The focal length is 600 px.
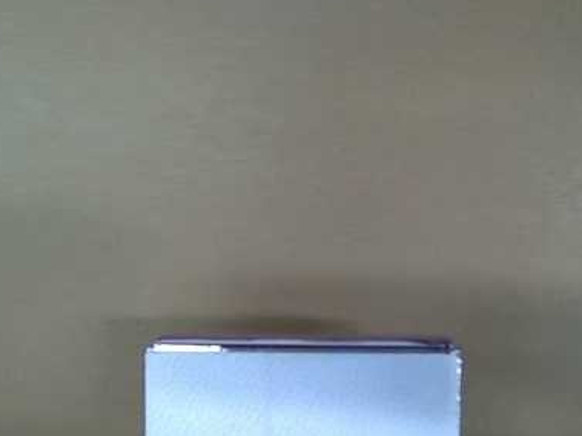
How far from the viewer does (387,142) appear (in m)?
0.184

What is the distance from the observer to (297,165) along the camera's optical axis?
185mm

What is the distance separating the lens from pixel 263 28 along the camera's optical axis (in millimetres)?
185

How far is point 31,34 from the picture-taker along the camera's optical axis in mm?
188

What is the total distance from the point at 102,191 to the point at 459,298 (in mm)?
115

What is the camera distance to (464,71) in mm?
183

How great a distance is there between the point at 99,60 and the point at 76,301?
7.3 cm

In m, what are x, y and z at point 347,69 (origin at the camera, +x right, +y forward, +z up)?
(0.018, 0.185, 0.045)

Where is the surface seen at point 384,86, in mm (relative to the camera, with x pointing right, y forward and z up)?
(29, 184, 40)

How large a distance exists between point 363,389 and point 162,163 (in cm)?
9.4

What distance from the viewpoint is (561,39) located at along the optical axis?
18.3 centimetres

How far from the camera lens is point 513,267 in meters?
0.183

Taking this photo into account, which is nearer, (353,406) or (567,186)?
(353,406)

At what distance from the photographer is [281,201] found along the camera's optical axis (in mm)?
185

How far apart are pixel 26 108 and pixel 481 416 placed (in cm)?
16.9

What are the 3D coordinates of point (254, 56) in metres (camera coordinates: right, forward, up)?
(-0.010, 0.186, 0.048)

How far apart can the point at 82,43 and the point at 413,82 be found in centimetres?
10.0

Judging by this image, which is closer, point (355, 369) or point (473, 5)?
point (355, 369)

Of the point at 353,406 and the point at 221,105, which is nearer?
the point at 353,406

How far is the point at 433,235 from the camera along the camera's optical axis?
7.23 inches

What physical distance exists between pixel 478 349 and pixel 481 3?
10.8 cm
